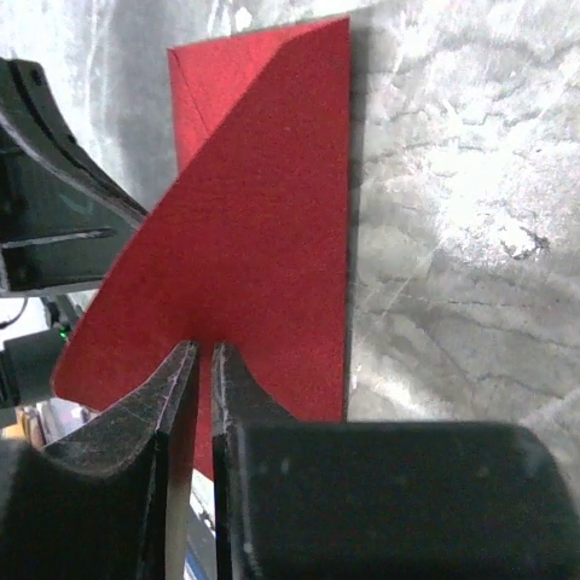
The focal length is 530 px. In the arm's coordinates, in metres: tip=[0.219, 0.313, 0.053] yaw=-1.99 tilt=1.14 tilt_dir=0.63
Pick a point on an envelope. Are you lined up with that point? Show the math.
Envelope: at (274, 242)
Where the gripper would land, going straight down: (320, 323)
Gap right in the picture ≈ 0.008 m (as if seen from straight overhead; perspective puts the point's pixel left of the landing spot)
Gap up in the picture ≈ 0.033 m
Picture right, in the arm's axes = (cos(yaw), sin(yaw)) = (cos(-1.99), sin(-1.99)) = (-0.407, -0.913)
Picture up, in the arm's axes = (-sin(yaw), cos(yaw)) = (0.913, -0.407)
Move = gap right × picture right + gap up × picture up = 0.008 × (-0.407, -0.913) + 0.033 × (0.913, -0.407) = (0.027, -0.021) m
Goal = tip + move = (0.219, 0.313) + (0.027, -0.021) = (0.246, 0.292) m
Length of the move = √(0.027² + (-0.021)²) = 0.034 m
Lined up (within 0.02 m)? 0.034 ≥ 0.02, so no
